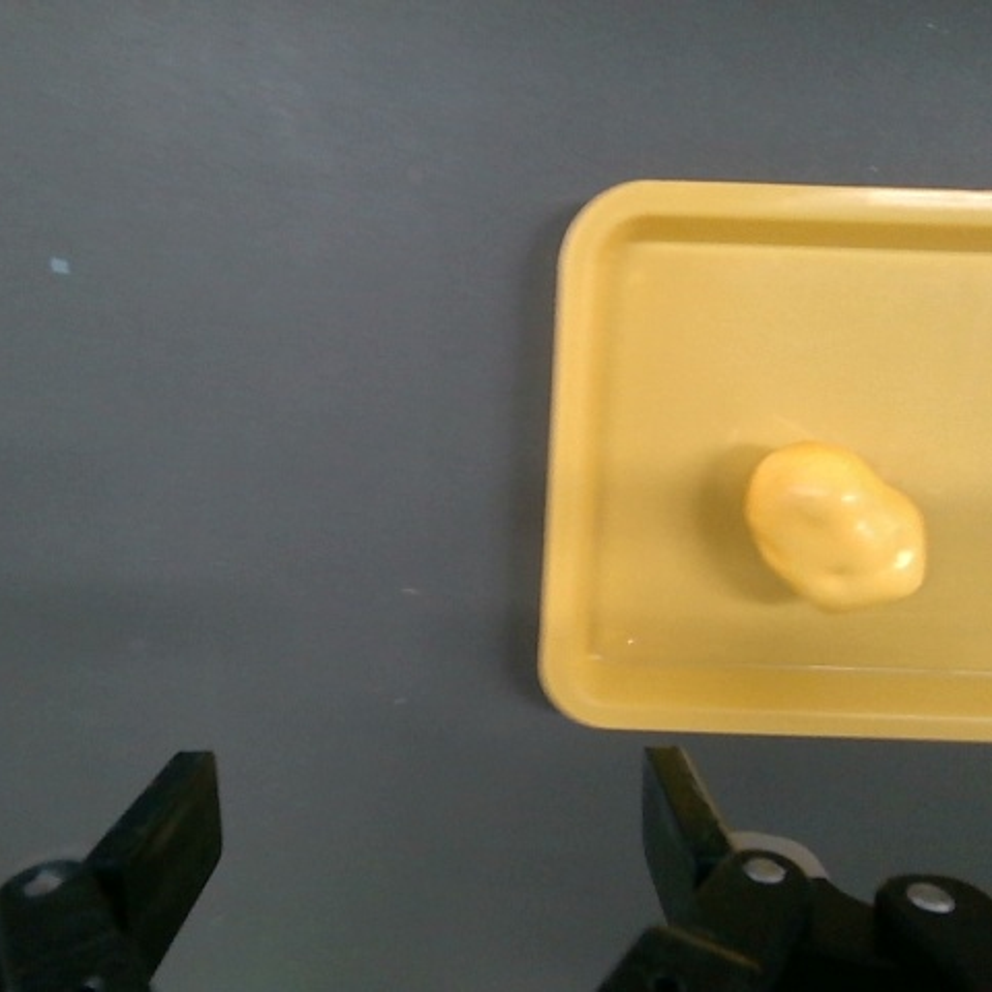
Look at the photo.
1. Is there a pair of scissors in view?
No, there are no scissors.
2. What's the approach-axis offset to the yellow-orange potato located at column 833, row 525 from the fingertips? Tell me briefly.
Roughly 0.191 m ahead of the tips.
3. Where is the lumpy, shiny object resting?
On the yellow tray
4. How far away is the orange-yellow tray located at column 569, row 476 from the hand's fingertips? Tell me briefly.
About 0.232 m straight-line.
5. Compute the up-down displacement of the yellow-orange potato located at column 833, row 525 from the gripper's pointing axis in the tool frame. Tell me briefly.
Just 0.036 m up.
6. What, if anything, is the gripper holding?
The gripper is not holding anything.
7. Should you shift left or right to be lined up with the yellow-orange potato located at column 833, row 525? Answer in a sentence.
That's right.
